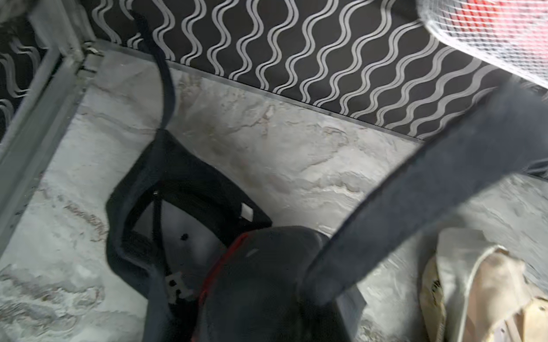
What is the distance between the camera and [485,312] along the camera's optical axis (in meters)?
0.370

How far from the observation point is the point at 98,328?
0.368 metres

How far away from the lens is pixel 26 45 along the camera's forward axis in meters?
0.391

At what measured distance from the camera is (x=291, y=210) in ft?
1.503

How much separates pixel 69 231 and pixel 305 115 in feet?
1.173

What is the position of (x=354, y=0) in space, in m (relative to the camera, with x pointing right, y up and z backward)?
(0.106, 0.211, -0.353)

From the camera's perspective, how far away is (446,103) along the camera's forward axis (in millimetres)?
473

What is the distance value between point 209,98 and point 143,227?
201mm

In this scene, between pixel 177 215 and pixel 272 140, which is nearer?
pixel 177 215

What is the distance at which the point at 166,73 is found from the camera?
475 mm

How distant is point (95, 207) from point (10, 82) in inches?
6.72

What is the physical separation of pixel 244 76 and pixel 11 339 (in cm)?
41.0

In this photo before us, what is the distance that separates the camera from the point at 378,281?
461 mm

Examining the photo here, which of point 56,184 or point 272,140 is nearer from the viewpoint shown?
point 56,184

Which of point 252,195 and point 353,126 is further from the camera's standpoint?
point 353,126

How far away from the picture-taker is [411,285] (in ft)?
1.551

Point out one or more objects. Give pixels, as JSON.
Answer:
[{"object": "blurred dark strap", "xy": [443, 181]}]

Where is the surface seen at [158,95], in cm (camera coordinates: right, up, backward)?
(-17.1, 11.1, -46.2)
